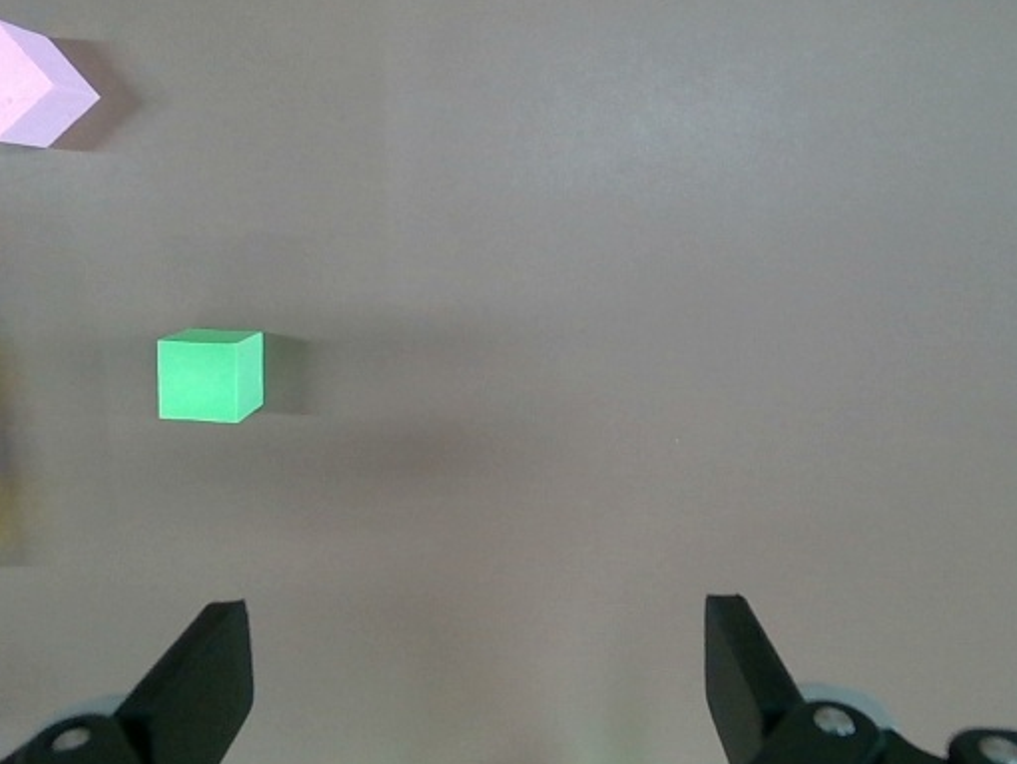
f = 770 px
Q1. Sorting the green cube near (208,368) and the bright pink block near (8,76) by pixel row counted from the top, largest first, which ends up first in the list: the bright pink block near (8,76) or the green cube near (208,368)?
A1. the green cube

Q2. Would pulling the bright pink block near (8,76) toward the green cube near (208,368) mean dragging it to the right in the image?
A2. yes

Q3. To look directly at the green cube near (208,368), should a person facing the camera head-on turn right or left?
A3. right

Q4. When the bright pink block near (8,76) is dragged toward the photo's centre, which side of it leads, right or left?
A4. right

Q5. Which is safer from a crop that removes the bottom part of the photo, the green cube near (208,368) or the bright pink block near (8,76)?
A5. the bright pink block

